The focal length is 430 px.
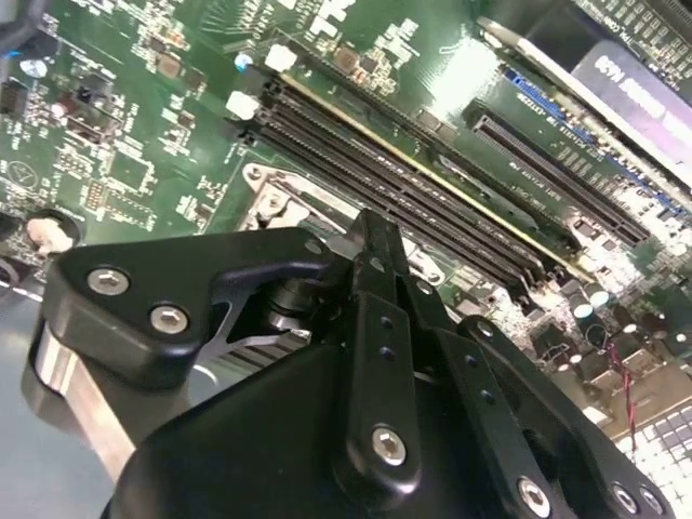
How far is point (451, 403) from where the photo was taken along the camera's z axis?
0.084 m

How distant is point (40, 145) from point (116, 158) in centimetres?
3.2

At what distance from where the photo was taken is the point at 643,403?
8.10 inches

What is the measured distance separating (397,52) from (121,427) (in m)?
0.140

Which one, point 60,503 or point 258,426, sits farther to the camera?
point 60,503

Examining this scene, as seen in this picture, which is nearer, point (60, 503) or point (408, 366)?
point (408, 366)

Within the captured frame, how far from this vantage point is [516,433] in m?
0.077

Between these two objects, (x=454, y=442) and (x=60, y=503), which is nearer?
(x=454, y=442)

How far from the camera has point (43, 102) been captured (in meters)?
0.167

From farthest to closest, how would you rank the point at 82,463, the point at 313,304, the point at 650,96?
1. the point at 82,463
2. the point at 313,304
3. the point at 650,96

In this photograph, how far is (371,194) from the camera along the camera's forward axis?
0.177 metres

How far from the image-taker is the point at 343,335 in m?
0.093

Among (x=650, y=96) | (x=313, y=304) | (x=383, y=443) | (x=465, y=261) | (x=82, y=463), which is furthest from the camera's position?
(x=82, y=463)

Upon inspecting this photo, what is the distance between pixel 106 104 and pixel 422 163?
0.413 ft

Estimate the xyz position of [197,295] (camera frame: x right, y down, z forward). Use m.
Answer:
(-0.027, 0.007, 0.078)

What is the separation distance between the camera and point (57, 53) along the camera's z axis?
0.512 feet

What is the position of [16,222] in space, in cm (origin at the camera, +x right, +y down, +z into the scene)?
(-15.4, -1.7, 19.9)

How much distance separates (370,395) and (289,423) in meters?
0.014

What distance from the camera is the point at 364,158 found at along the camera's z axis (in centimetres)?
17.0

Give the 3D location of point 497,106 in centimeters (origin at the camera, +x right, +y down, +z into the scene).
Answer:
(5.7, -5.6, 15.8)

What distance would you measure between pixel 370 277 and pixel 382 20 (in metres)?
0.091

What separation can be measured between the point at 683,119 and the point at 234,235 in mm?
100

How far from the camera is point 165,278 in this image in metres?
0.078
